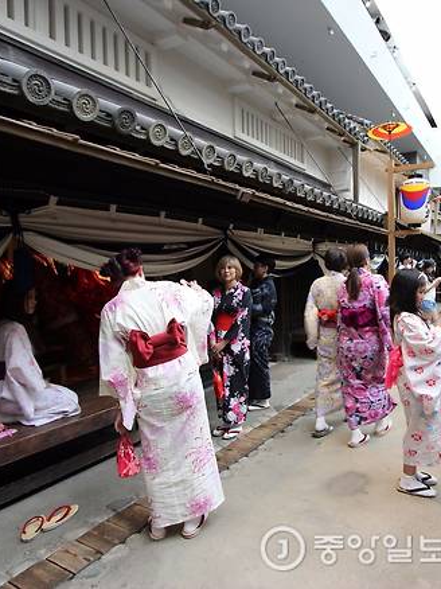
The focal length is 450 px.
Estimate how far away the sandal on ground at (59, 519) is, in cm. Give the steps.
Edge pixels: (39, 530), (78, 505)
True span ≈ 35.0 cm
Span in pixels = √((78 − 39)² + (530 − 505)²) = 46 px
Depth = focal length × true span ÷ span in pixels = 450 × 35.0 ÷ 46 = 342.4 cm
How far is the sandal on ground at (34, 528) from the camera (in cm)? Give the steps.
Edge pixels: (20, 540), (44, 515)
True span ≈ 24.7 cm
Span in pixels = √((44 − 20)² + (540 − 515)²) = 35 px
Depth = focal length × true span ÷ span in pixels = 450 × 24.7 ÷ 35 = 317.6 cm
